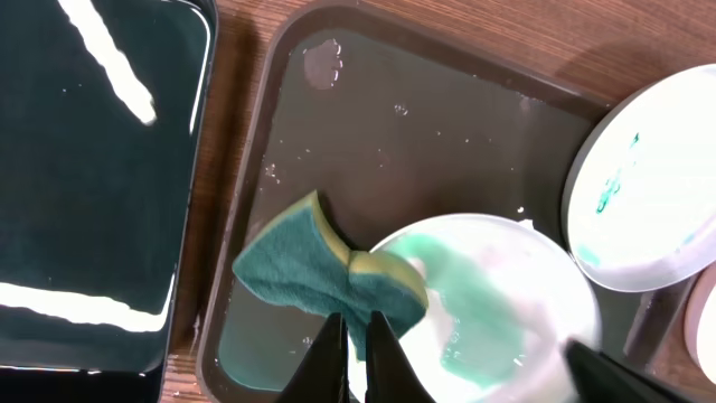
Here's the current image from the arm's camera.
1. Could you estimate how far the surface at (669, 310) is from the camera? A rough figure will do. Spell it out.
thirty-five centimetres
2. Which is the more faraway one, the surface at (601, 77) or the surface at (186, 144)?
the surface at (601, 77)
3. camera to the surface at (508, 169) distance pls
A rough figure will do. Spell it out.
twenty-eight centimetres
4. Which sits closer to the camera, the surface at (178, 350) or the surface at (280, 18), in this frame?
the surface at (280, 18)
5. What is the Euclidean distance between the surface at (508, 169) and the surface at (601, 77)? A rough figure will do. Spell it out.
ten centimetres
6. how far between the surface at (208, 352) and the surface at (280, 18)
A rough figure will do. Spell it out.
twenty-three centimetres
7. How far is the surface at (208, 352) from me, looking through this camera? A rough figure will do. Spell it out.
twenty-six centimetres
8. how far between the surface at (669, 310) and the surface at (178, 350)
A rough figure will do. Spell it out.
forty-four centimetres
